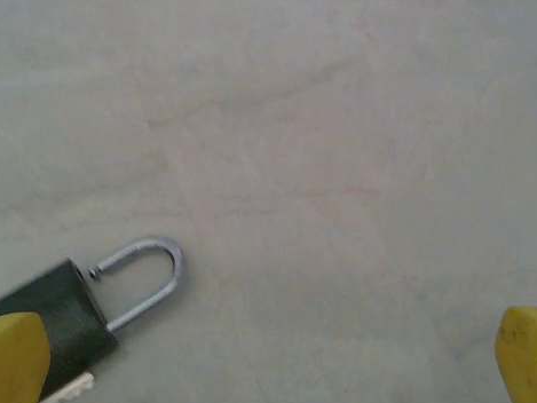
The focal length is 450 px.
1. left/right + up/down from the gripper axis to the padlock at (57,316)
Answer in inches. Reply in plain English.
In the end effector's frame, pointing the fingers straight at the padlock at (57,316) calls for a shift of 2.4 in to the left and 1.0 in down.
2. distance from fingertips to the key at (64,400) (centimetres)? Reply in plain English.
The distance from the fingertips to the key at (64,400) is 7.7 cm.
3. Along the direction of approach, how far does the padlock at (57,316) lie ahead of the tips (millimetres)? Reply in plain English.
For the fingertips to be even with the padlock at (57,316), the arm must advance 29 mm.
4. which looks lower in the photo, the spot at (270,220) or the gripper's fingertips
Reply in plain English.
In the photo, the gripper's fingertips appear lower than the spot at (270,220).
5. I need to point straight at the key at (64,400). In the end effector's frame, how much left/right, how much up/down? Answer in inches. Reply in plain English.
The in-plane displacement from the gripper axis to the key at (64,400) amounts to 2.3 in to the left and 1.8 in down.
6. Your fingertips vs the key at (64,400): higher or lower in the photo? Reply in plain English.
In the photo, the fingertips appear higher than the key at (64,400).
